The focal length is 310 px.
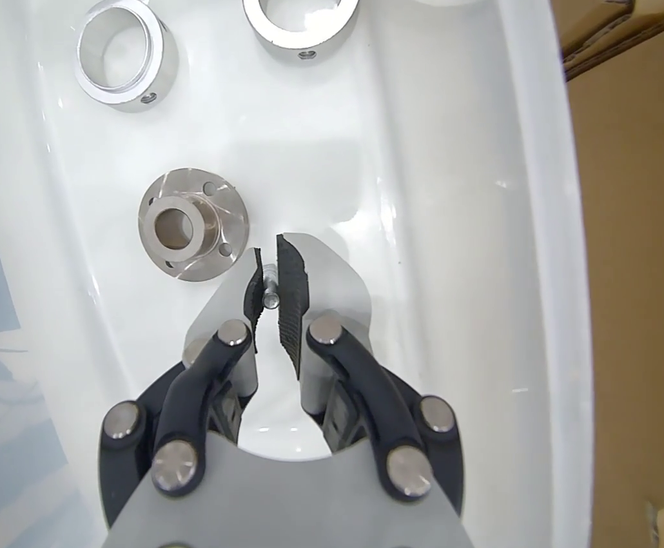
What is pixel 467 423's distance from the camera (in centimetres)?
17.3

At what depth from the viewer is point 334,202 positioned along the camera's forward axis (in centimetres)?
15.3

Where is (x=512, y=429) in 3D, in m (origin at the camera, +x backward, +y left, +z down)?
(-0.168, -0.093, 0.081)

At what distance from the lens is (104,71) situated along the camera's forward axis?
0.456ft

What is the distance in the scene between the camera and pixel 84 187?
0.499 feet

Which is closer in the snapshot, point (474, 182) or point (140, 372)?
point (474, 182)

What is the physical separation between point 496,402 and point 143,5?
26.3cm

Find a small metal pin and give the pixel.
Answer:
(268, 293)

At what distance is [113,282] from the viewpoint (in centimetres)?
16.3

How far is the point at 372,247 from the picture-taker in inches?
6.19

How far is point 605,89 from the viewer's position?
85mm

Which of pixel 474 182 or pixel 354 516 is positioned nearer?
pixel 354 516

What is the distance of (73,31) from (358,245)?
0.614 feet

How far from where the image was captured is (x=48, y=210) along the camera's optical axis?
0.15 m

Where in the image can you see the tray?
(534, 184)

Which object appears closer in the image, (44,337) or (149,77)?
(149,77)

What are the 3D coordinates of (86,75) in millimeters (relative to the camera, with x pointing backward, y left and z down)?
(-128, 119, -96)

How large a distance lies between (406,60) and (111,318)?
0.21 metres

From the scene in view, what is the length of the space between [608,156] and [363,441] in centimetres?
10.2

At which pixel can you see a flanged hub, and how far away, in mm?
(193, 231), 131 mm
